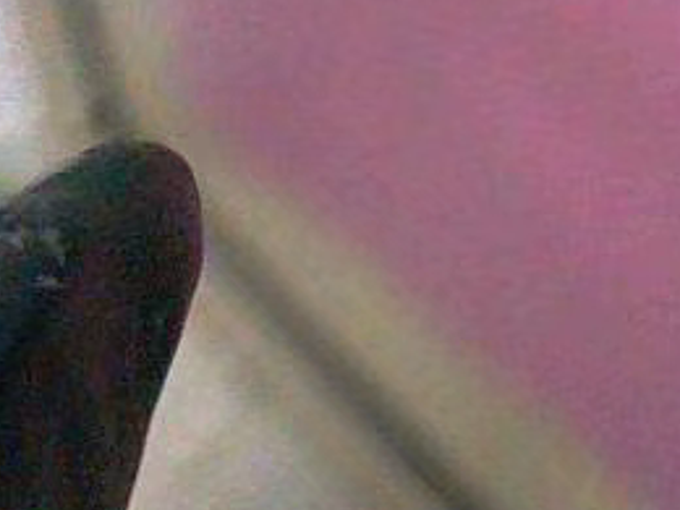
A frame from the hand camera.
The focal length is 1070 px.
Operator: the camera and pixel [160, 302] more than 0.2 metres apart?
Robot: no
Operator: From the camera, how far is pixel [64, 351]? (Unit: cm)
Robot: approx. 7.4 centimetres
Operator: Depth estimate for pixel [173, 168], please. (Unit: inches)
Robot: approx. 3.8 inches
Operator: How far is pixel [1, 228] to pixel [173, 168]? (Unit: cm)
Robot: approx. 2.2 centimetres
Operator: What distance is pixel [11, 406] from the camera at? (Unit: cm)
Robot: approx. 6.9 centimetres
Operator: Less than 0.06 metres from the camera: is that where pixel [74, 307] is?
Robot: no
